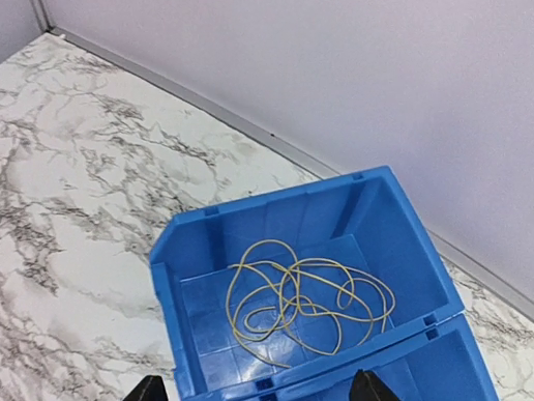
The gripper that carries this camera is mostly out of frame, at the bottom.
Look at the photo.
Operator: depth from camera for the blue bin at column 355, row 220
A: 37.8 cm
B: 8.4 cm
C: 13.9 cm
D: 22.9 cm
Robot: A: 37.8 cm
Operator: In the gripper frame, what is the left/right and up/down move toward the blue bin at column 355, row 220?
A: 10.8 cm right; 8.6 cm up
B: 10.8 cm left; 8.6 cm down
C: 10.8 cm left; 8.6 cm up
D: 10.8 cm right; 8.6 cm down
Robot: D: 10.8 cm right; 8.6 cm down
